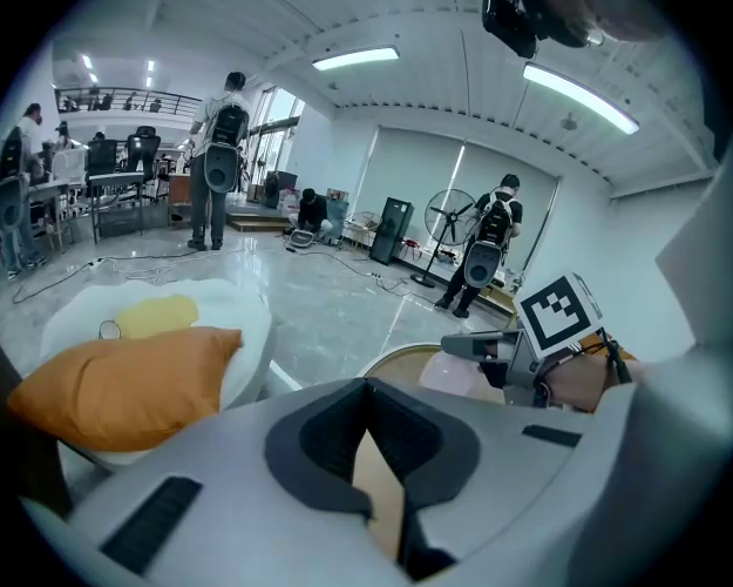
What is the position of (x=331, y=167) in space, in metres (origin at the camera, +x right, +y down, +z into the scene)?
(-0.751, -2.730, 3.292)

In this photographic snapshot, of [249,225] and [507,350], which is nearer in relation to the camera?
[507,350]

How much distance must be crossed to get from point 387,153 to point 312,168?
178.2 centimetres

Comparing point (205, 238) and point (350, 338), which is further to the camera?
point (205, 238)

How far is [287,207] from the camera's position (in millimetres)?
3186

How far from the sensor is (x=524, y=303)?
0.450 ft

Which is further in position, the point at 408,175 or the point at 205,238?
the point at 408,175

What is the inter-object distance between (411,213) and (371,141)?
1.83 meters

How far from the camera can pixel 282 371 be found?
0.71 meters

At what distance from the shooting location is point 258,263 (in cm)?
154.3

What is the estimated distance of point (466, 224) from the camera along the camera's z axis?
2113 mm

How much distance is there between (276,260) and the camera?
173.8 centimetres

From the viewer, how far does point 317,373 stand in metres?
0.76

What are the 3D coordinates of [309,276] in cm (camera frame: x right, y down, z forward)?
(-54.6, -16.2, 162.6)

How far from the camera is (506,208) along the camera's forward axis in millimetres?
1260

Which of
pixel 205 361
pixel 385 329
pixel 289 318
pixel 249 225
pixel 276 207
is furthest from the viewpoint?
pixel 276 207

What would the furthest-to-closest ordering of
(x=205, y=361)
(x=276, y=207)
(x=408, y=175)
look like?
(x=276, y=207) → (x=408, y=175) → (x=205, y=361)

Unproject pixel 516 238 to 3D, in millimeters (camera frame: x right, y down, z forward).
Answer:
(2504, -903, 2366)

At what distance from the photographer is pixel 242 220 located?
239.0cm

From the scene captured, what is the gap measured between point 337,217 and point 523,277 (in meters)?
3.46

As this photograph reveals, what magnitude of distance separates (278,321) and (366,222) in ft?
9.35

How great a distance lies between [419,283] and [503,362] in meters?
2.47

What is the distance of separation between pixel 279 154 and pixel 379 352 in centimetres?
602.0
